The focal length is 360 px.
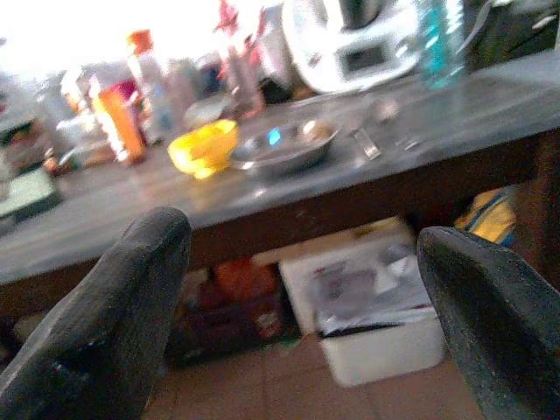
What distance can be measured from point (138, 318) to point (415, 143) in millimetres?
434

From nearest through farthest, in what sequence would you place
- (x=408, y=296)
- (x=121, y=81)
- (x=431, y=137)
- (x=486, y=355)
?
(x=486, y=355) < (x=431, y=137) < (x=408, y=296) < (x=121, y=81)

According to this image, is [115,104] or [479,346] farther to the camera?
[115,104]

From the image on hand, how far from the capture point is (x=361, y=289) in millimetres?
896

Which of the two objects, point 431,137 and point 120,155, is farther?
point 120,155

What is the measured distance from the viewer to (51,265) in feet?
1.460

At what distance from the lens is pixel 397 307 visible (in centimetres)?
82.7

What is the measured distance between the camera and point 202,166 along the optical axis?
0.522 m

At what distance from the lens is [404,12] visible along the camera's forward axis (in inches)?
30.56

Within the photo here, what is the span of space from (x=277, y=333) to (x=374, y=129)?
2.711 feet

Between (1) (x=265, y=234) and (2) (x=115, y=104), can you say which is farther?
(2) (x=115, y=104)

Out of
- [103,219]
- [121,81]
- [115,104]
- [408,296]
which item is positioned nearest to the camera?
[103,219]

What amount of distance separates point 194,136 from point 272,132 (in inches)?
5.19

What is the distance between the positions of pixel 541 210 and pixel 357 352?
562 mm

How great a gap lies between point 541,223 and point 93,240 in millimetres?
612

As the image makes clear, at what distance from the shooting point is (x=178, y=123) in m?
0.868

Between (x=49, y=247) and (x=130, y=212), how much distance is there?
0.368 feet

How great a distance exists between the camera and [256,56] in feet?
3.132

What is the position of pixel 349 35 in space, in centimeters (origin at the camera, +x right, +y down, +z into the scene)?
(14.6, -38.6, 78.9)

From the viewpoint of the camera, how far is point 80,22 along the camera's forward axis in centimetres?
93.7

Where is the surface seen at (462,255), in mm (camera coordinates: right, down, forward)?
(41, 11, 81)

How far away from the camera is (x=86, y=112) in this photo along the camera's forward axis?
0.929 meters

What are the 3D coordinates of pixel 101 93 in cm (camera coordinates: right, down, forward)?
(-35.4, -22.6, 69.0)
